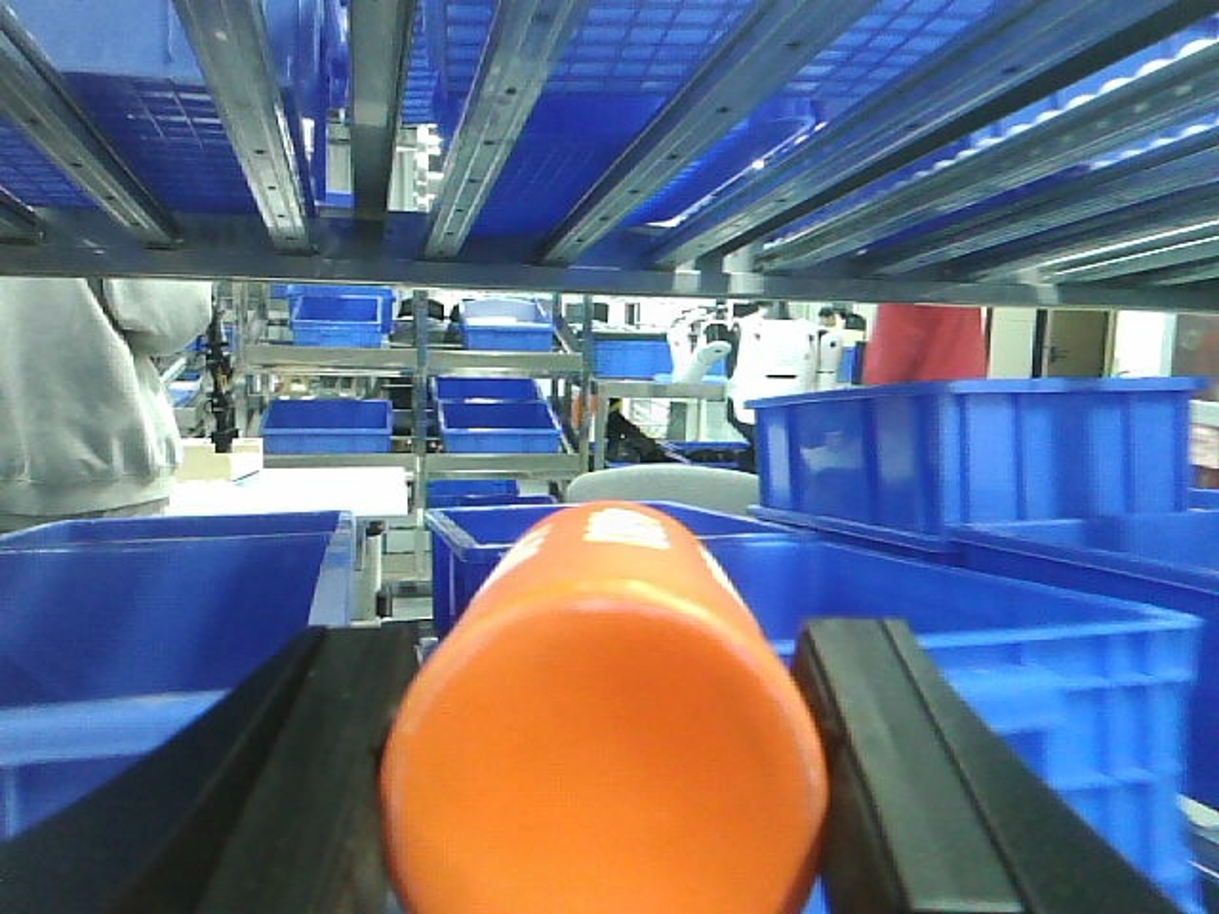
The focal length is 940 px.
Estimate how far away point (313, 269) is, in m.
1.135
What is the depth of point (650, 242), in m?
1.180
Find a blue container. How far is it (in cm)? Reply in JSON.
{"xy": [141, 617], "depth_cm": 73.5}
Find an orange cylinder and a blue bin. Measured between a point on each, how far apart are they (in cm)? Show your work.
Orange cylinder: pixel (602, 747), depth ≈ 9.4 cm
Blue bin: pixel (896, 465), depth ≈ 105.0 cm
Difference across the image ≈ 34.0 cm
Depth difference = 105.0 − 9.4 = 95.6 cm
Distance = √(difference across the image² + depth difference²) = √(34.0² + 95.6²) = 101.5 cm
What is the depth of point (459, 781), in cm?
9.4
